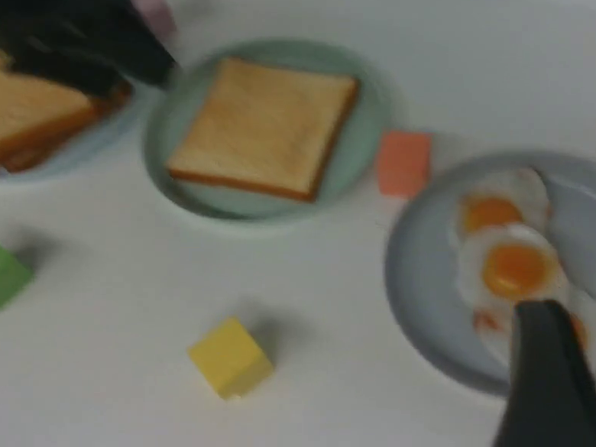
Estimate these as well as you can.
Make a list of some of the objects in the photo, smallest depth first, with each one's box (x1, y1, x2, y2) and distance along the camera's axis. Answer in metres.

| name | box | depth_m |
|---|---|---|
| yellow cube | [189, 318, 274, 399] | 0.415 |
| fried egg | [472, 309, 513, 368] | 0.438 |
| fried egg | [456, 224, 570, 322] | 0.449 |
| pink cube | [377, 131, 431, 199] | 0.486 |
| fried egg | [451, 168, 552, 246] | 0.492 |
| bread slice | [166, 58, 358, 202] | 0.530 |
| green plate | [143, 39, 389, 225] | 0.534 |

